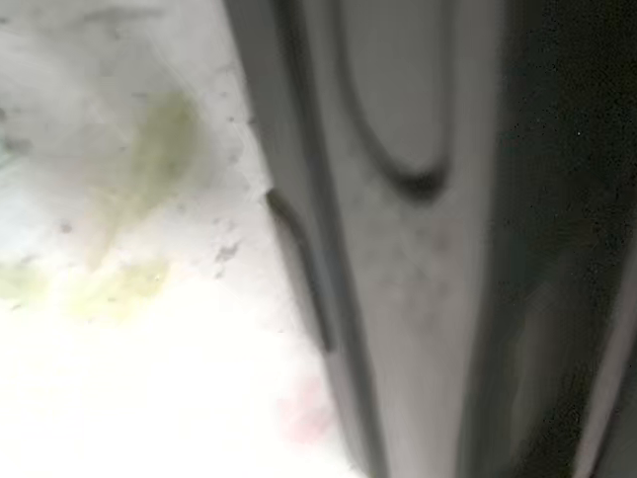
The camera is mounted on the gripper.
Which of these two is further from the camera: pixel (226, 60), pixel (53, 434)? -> pixel (53, 434)
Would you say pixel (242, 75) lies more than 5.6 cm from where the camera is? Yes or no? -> Yes.
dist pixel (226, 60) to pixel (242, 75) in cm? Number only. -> 0.4
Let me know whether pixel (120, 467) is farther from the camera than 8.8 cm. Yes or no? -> Yes.
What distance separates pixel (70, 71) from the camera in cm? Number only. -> 10.9
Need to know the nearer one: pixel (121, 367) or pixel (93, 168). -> pixel (93, 168)
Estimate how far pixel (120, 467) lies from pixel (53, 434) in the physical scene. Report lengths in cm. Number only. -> 2.3
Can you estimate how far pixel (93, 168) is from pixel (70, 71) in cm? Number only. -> 1.6
